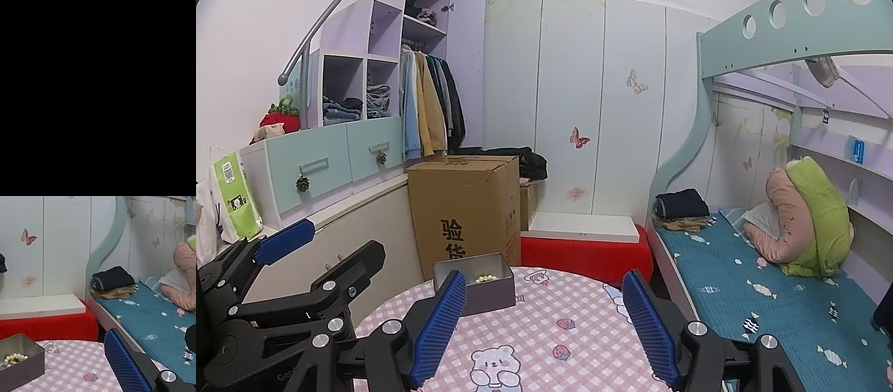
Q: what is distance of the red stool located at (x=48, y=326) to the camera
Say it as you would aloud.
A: one hundred forty-seven centimetres
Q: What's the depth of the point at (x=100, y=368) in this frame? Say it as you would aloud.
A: forty-nine centimetres
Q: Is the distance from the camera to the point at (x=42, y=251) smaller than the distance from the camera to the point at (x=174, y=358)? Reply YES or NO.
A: NO
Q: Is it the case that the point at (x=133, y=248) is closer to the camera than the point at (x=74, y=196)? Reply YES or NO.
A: NO
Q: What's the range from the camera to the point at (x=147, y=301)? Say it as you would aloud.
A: one hundred sixty-seven centimetres
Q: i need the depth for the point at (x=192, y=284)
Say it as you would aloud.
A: one hundred fifty-two centimetres
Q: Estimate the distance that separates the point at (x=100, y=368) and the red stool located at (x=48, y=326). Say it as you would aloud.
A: one hundred four centimetres
